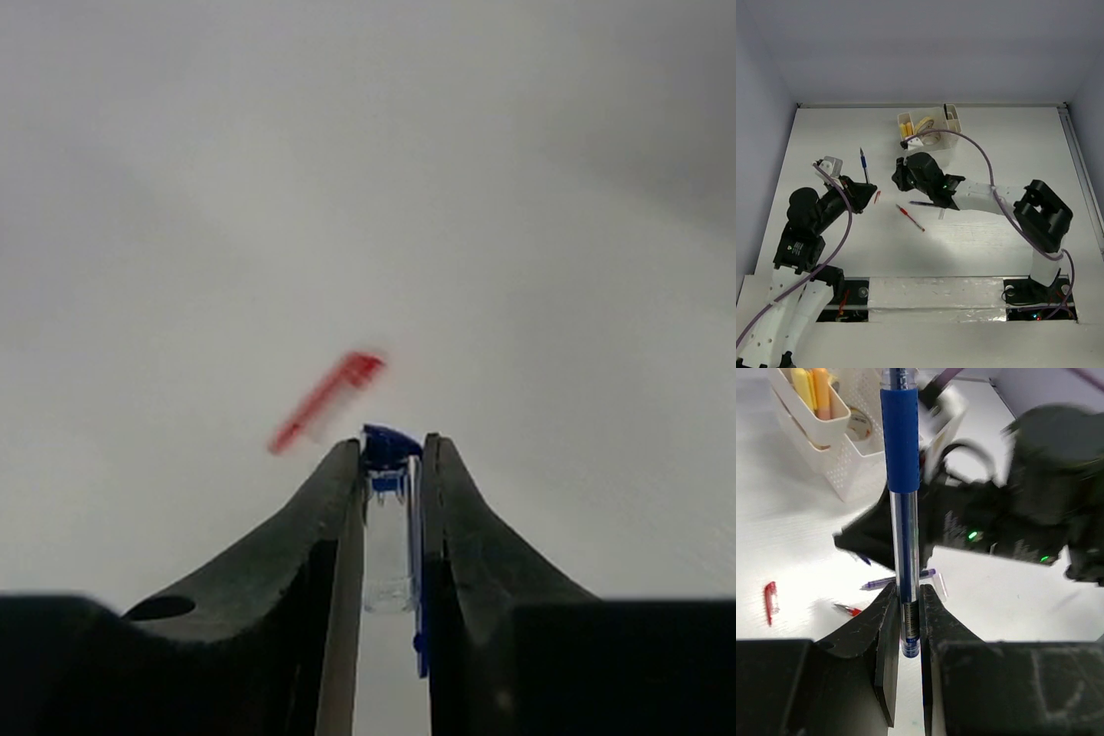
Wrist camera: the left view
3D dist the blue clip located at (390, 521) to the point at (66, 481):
20.3 centimeters.
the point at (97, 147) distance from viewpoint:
34.0 centimeters.
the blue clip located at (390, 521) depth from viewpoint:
14.9 centimeters.
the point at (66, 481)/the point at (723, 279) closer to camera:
The point at (723, 279).
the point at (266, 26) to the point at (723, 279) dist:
20.6 centimeters.
